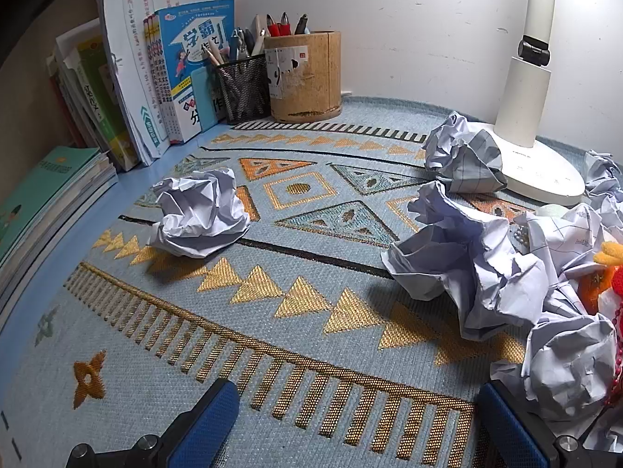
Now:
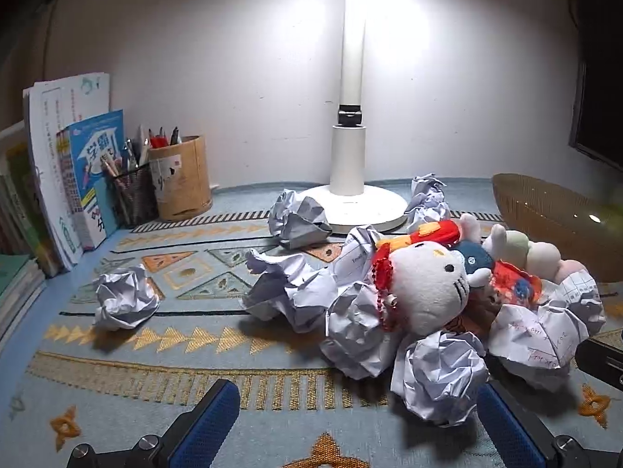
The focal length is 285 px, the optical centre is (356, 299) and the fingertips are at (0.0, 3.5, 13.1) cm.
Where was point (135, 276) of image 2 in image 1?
[217, 185]
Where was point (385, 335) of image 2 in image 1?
[599, 409]
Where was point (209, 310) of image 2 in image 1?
[323, 253]
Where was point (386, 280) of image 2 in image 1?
out of view
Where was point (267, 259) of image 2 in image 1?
[462, 209]
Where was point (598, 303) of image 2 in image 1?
out of view
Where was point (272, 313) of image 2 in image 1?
[435, 293]
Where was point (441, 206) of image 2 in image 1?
out of view
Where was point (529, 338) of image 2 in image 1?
out of view
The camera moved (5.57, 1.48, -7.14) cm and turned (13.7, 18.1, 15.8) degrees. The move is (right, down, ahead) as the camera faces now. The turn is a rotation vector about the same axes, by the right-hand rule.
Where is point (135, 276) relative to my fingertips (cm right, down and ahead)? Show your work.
In image 1: (217, 185)
Lens distortion: too large to triangulate
Depth by eye ≈ 18.5 cm
Right of the camera ≈ -18.4 cm
Down from the camera ≈ -2.0 cm
Offset = (right, down, depth) - fingertips = (-18.4, -2.0, 18.5) - (0.0, 3.5, 13.1) = (-18.4, -5.5, 5.4) cm
Between the fingers? no
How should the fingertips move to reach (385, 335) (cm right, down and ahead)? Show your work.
In image 1: (599, 409)
Lens distortion: too large to triangulate
Depth by eye ≈ 15.6 cm
Right of the camera = (x - centre x) · depth / focal length = (385 - 356) · 15.6 / 285 = 1.6 cm
Down from the camera = (y - centre y) · depth / focal length = (335 - 299) · 15.6 / 285 = 2.0 cm
Offset = (right, down, depth) - fingertips = (1.6, 2.0, 15.6) - (0.0, 3.5, 13.1) = (1.6, -1.5, 2.5) cm
Between the fingers? no
